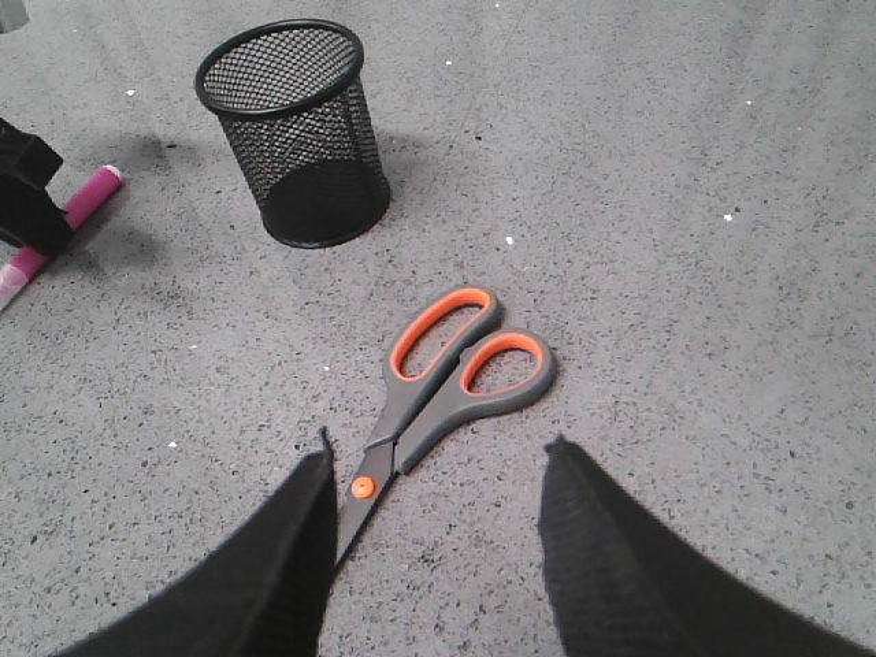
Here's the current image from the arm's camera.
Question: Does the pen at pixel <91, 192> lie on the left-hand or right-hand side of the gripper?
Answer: To bring the tool in line with the pen at pixel <91, 192>, nudge it left.

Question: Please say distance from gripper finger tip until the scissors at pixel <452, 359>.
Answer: The scissors at pixel <452, 359> lie roughly 8.2 inches from the fingertips.

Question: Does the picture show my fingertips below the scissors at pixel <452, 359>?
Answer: Yes.

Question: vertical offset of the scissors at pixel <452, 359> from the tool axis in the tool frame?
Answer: The up/down move of the end effector in its own frame that lines it up with the scissors at pixel <452, 359> is 2.5 inches down.

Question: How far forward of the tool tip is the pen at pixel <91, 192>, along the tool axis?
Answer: Ignoring sideways offset, the pen at pixel <91, 192> is ahead of the fingertips along the gripper's axis by 13.8 inches.

